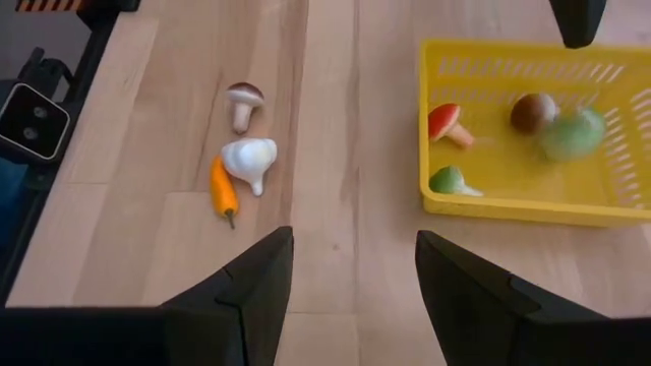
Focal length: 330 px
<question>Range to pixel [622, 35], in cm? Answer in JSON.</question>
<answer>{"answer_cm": 27.9}</answer>
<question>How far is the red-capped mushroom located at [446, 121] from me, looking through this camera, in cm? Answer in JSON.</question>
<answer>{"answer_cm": 22.3}</answer>
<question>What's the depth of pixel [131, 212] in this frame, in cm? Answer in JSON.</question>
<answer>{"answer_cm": 23.7}</answer>
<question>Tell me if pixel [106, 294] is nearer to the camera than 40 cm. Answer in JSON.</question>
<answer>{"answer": true}</answer>
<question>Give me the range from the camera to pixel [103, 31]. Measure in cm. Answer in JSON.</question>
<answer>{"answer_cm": 30.8}</answer>
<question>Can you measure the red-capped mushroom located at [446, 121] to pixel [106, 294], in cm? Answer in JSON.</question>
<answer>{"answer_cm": 25.4}</answer>
